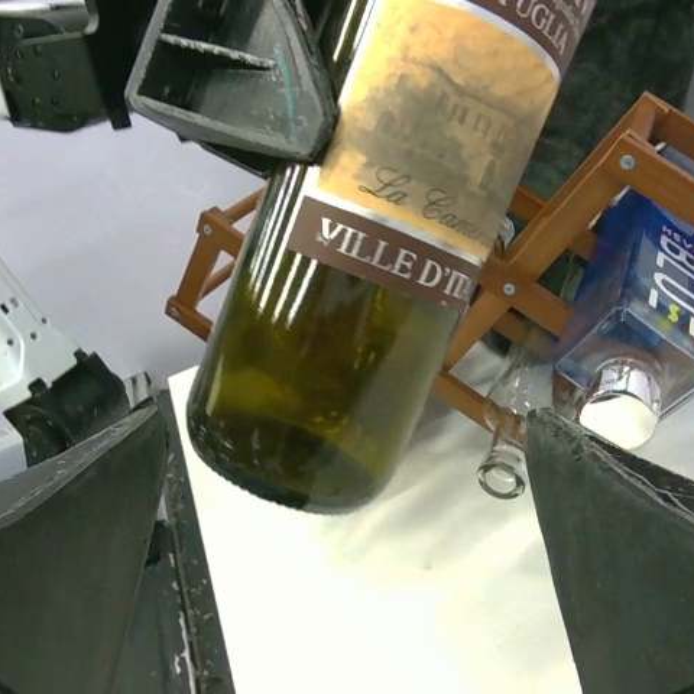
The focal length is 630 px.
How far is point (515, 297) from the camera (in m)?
0.406
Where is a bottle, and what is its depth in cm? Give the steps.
Location: (373, 232)
Edge pixels: (270, 184), (479, 270)
Apparent size = sqrt((479 - 270)^2 + (270 - 184)^2) = 226 px
Actual size ≈ 6.4 cm
Distance from the camera = focal length * actual size / apparent size = 630 * 6.4 / 226 = 17.8 cm
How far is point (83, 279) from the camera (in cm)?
79.2
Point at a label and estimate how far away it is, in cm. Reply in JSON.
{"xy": [459, 64], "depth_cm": 15.8}
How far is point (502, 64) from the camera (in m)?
0.160
